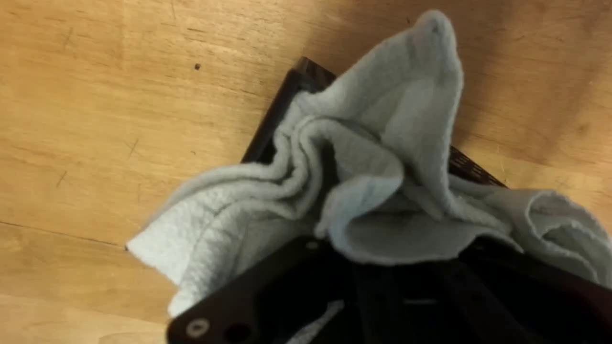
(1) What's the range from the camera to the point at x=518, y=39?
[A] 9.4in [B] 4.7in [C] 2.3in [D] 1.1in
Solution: [A] 9.4in
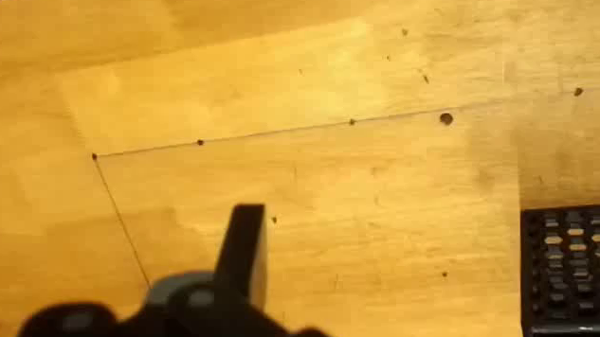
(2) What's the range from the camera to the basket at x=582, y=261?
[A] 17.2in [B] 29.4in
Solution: [A] 17.2in
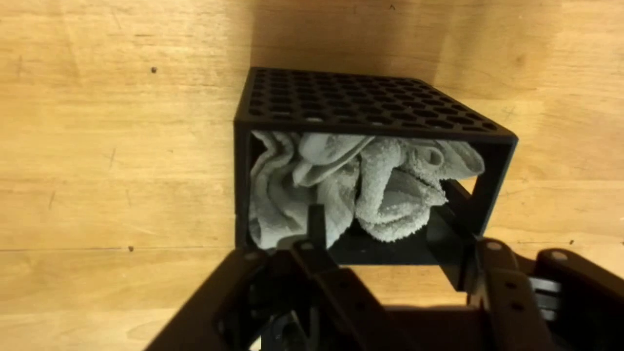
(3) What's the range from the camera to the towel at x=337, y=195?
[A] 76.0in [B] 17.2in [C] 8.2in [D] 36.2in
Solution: [C] 8.2in
